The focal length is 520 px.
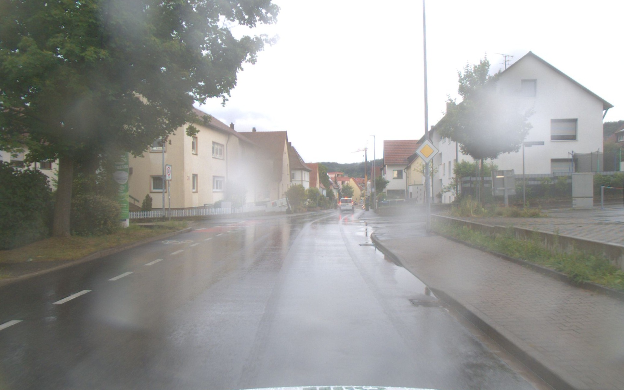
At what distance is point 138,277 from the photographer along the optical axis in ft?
31.8

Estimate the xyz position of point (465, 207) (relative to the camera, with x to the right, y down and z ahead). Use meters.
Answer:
(5.98, 0.62, 21.17)

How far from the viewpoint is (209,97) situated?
15958 millimetres

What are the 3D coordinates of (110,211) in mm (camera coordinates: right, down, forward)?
(-6542, 574, 16566)

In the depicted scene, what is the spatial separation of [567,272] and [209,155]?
3805cm

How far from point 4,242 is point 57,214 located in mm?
3124

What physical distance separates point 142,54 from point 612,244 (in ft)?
33.0

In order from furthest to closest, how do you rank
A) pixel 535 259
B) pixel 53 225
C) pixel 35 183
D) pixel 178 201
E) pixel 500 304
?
1. pixel 178 201
2. pixel 53 225
3. pixel 35 183
4. pixel 535 259
5. pixel 500 304

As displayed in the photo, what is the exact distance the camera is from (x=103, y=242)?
45.9 ft

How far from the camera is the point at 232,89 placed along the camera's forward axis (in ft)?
51.5

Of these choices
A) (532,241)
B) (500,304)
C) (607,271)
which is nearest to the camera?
(500,304)

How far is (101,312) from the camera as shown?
56.9 feet

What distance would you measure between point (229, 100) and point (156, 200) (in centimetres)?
2145

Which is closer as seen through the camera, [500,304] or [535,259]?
[500,304]

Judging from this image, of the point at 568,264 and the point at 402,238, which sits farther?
the point at 402,238

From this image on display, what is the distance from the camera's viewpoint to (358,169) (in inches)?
714

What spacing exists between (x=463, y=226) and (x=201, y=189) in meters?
29.2

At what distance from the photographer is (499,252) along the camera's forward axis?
1130 cm

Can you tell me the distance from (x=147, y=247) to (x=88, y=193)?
5265 millimetres

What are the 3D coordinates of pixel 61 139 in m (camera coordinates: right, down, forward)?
(-6.74, -1.32, 13.86)

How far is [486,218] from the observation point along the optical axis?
1727 cm

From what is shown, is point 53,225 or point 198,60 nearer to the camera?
point 198,60

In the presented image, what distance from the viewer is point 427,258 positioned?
11.7 m
